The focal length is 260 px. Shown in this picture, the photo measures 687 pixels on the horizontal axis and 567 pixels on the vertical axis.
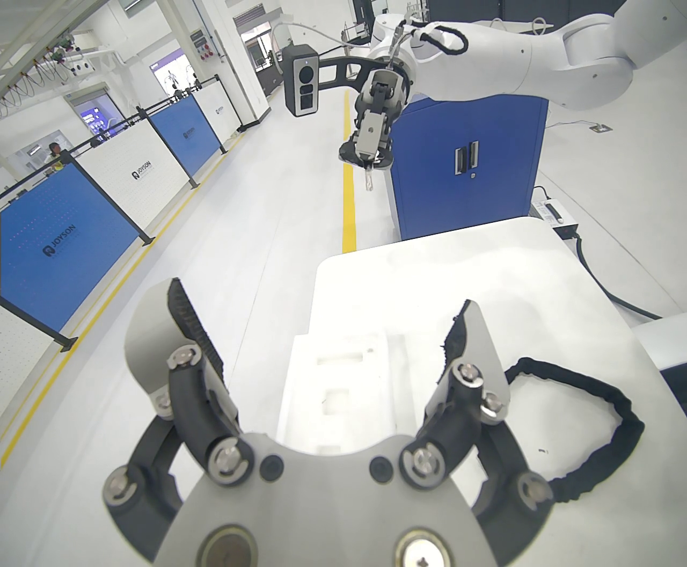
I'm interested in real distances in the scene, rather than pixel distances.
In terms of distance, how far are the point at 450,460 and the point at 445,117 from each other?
1191 millimetres

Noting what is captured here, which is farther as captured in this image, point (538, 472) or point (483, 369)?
point (538, 472)

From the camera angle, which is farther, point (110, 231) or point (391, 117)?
point (110, 231)

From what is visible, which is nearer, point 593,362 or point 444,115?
point 593,362

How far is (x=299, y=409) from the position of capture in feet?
1.514

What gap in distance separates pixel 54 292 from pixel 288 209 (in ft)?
7.565

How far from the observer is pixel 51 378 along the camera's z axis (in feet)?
6.259

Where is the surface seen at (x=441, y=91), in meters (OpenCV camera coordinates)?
(0.163, -0.284, 0.356)

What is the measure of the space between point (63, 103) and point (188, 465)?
6.573 meters

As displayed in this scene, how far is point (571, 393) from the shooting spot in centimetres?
36.7

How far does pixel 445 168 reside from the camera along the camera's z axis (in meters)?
1.080

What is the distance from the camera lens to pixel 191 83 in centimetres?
498.0

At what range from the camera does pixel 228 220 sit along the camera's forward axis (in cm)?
269.1

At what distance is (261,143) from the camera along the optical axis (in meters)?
4.461

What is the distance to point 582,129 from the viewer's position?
6.067ft

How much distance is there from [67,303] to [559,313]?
3.469 meters

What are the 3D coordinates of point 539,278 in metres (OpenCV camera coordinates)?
(0.434, -0.019, 0.511)

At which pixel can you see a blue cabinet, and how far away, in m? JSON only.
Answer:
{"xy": [467, 172], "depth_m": 1.091}
